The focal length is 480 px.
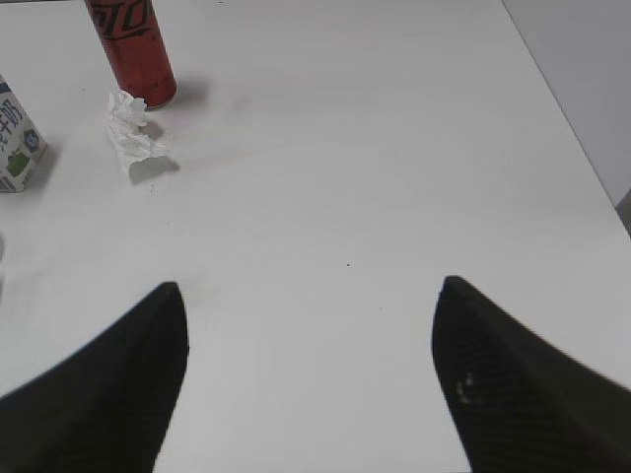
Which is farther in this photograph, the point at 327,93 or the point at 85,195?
the point at 327,93

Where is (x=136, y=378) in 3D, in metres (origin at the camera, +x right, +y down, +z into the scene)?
(-0.034, 0.030, 0.090)

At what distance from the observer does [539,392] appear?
0.238ft

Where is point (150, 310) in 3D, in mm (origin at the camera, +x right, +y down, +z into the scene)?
(-35, 19, 101)

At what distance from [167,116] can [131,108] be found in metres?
0.045

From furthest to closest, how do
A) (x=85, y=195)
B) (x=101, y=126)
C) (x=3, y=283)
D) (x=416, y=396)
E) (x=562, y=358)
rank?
(x=101, y=126) > (x=85, y=195) > (x=3, y=283) > (x=416, y=396) > (x=562, y=358)

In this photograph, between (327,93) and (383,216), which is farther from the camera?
(327,93)

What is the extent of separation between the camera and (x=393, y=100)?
506 millimetres

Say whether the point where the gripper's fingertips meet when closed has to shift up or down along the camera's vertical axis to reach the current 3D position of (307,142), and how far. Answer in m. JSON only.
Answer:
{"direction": "up", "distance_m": 0.100}

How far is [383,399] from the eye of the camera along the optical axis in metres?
0.322

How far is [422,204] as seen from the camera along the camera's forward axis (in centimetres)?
42.1

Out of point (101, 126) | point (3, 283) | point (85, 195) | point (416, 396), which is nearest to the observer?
point (416, 396)

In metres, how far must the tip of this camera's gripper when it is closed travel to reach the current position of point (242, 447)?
0.225

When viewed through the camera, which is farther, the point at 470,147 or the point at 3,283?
the point at 470,147

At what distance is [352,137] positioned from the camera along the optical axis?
1.553 ft

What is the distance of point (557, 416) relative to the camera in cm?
6.6

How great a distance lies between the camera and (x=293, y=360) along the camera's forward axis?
13.37 inches

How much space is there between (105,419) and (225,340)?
0.279 meters

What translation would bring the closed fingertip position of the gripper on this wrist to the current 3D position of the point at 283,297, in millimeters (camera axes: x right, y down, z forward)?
(-25, 35, 248)

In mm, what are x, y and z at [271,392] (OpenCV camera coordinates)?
(-31, 117, 326)

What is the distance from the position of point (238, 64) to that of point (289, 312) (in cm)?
31.3

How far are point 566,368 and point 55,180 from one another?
465 mm

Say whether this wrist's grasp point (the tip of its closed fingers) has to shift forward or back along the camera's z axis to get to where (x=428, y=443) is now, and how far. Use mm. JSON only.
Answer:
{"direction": "forward", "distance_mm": 184}

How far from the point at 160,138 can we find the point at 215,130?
0.177ft

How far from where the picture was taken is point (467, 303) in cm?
10.3

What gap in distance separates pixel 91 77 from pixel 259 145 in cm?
22.1

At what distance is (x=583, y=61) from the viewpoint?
1.491ft
